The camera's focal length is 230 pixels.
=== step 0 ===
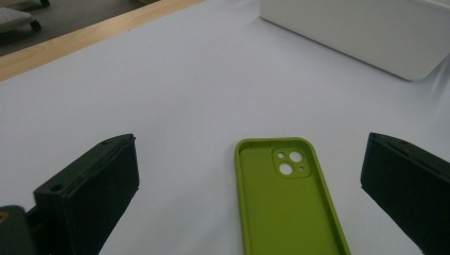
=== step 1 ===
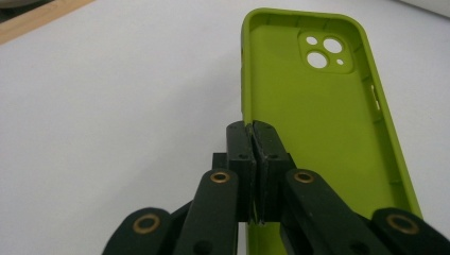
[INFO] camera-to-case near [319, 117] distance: 11 centimeters
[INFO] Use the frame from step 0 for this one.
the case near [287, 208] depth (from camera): 19 centimeters
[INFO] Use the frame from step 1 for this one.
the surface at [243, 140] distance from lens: 9 centimeters
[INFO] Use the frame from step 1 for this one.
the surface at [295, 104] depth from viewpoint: 11 centimeters
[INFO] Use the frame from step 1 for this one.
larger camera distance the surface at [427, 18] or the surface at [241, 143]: the surface at [427, 18]
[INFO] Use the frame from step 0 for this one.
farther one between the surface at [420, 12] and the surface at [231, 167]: the surface at [420, 12]
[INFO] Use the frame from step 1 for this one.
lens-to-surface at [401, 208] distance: 9 centimeters
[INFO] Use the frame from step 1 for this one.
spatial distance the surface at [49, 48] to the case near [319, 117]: 31 centimeters
